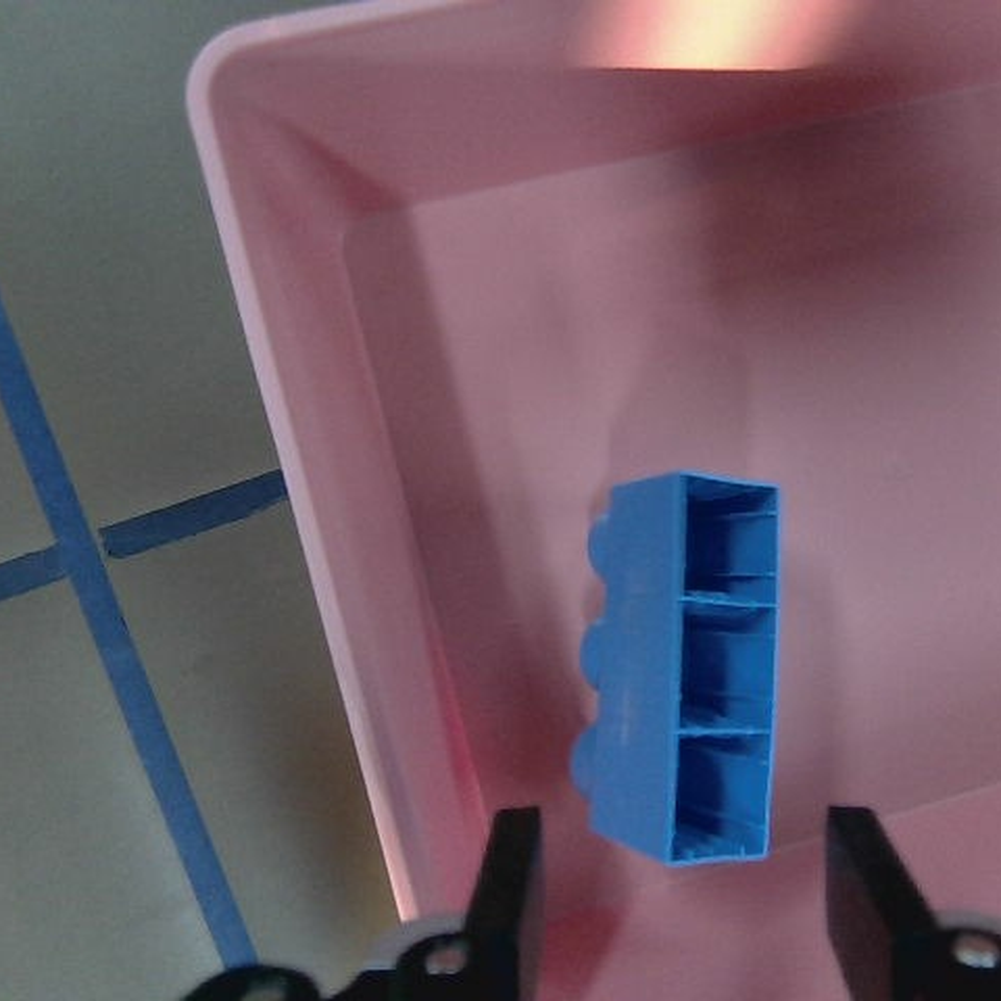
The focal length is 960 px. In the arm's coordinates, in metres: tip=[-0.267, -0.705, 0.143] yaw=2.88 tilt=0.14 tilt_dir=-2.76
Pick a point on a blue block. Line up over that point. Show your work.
Blue block: pixel (676, 760)
Spot straight below the gripper: (624, 709)
Offset right in the picture ≈ 0.012 m
Offset up in the picture ≈ -0.008 m
Picture right, in the arm's axes = (cos(yaw), sin(yaw)) = (cos(2.88), sin(2.88)) = (-0.966, 0.259)
Picture up, in the arm's axes = (-sin(yaw), cos(yaw)) = (-0.259, -0.966)
Move = offset right × picture right + offset up × picture up = 0.012 × (-0.966, 0.259) + (-0.008) × (-0.259, -0.966) = (-0.010, 0.011) m
New position = tip + move = (-0.267, -0.705) + (-0.010, 0.011) = (-0.277, -0.694) m
Length of the move = √((-0.010)² + 0.011²) = 0.015 m
Lined up already (within 0.02 m)? 0.015 < 0.02, so yes
